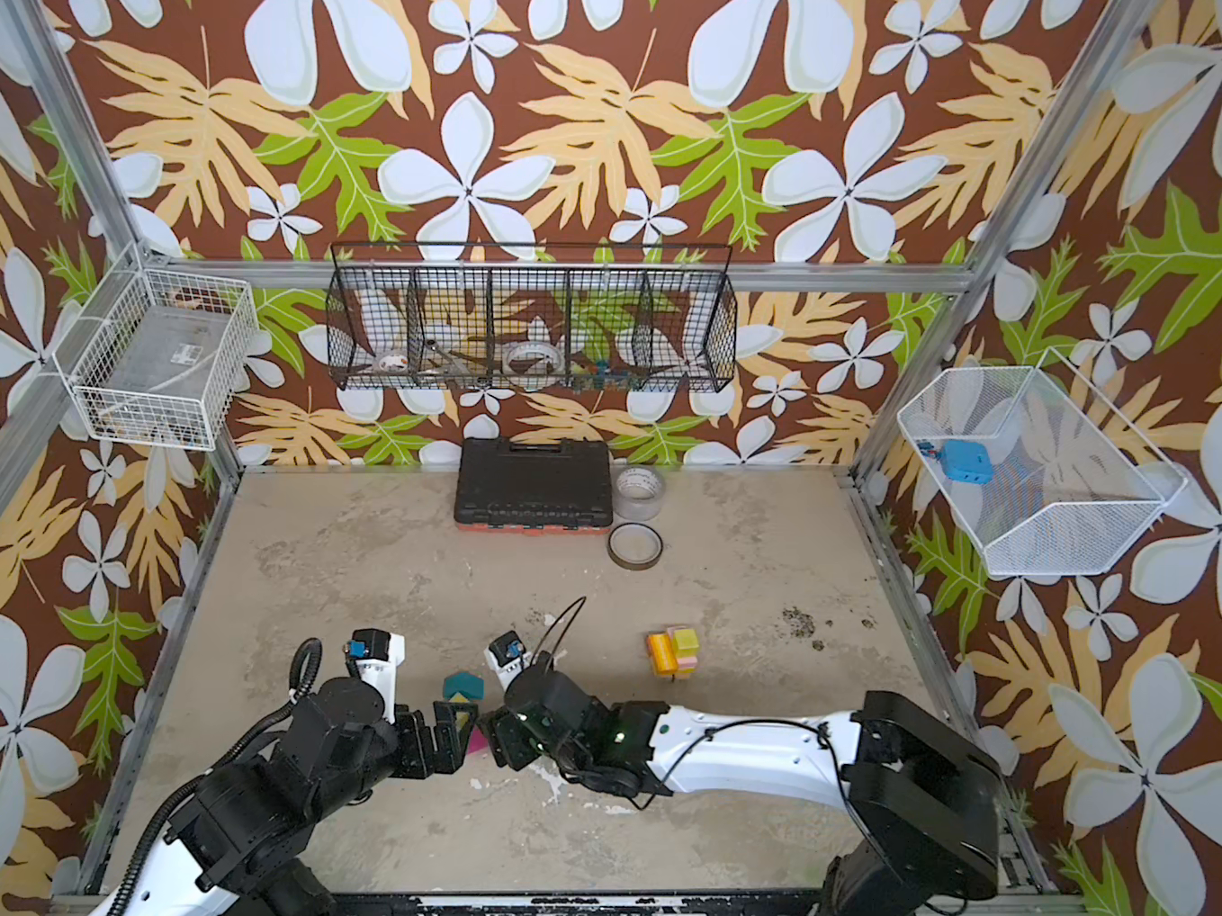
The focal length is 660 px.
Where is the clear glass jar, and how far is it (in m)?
(637, 490), 1.187 m
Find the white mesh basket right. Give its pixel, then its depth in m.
(1046, 478), 0.828 m
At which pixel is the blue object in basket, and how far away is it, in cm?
(964, 462), 87.7 cm
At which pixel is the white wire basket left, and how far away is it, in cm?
(157, 358), 87.1 cm
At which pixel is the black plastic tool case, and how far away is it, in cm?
(500, 484), 115.5 cm
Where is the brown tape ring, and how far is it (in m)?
(632, 546), 1.106 m
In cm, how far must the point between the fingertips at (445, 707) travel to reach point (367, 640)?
14.0
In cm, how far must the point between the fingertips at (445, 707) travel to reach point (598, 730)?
17.9
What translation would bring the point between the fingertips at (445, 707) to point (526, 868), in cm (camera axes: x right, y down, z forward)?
9.1, 21.9, 8.2
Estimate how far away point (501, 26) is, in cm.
73.0
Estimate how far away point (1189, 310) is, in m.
0.651
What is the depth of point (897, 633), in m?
1.024
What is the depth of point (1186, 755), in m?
0.656
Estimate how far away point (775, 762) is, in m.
0.509
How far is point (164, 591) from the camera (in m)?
1.036
